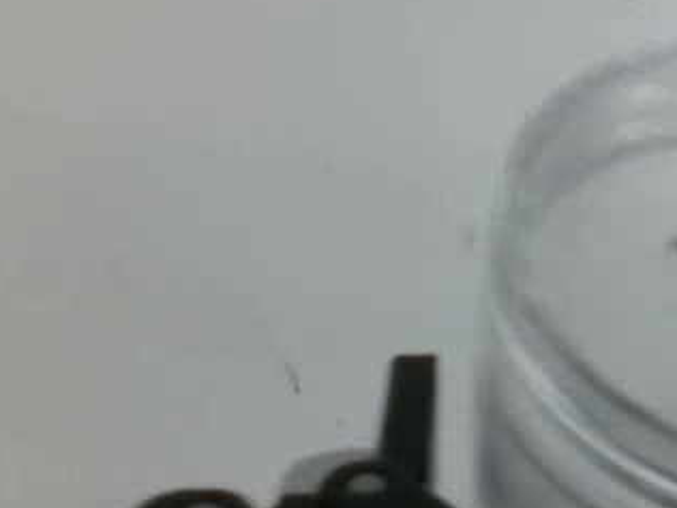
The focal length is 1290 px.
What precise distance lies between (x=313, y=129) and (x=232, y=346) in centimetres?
8.3

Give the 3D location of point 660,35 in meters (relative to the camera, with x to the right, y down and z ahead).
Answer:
(0.109, -0.075, 0.433)

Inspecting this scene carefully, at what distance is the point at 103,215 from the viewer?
36.9 cm

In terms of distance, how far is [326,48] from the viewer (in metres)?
0.418

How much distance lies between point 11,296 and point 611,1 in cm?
22.5

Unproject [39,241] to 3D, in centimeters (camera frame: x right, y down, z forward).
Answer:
(-8.0, -0.3, 36.2)

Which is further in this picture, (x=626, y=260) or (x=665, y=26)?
(x=665, y=26)

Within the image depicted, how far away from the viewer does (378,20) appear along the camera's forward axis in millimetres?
429

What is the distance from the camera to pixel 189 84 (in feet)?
1.325

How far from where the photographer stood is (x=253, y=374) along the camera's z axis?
339 millimetres

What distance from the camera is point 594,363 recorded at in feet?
1.137

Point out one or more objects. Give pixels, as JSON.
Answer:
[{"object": "clear jar", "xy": [645, 485]}]

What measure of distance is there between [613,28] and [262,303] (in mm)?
166

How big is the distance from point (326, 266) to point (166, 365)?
0.053m

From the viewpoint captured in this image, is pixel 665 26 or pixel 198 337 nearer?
pixel 198 337

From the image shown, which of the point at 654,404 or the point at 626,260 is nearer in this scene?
the point at 654,404

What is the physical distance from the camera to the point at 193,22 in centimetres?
42.1

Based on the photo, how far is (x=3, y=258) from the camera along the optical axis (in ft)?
1.175
